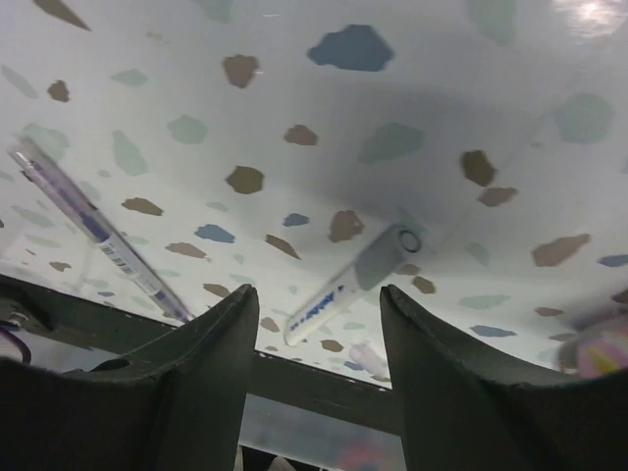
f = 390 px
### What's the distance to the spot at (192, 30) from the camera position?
I'd estimate 9.4 cm.

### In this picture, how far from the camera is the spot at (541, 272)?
I'd say 13.8 cm.

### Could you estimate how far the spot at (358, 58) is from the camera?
Close to 9.1 cm.

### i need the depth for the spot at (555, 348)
The spot at (555, 348) sits about 18.1 cm away.

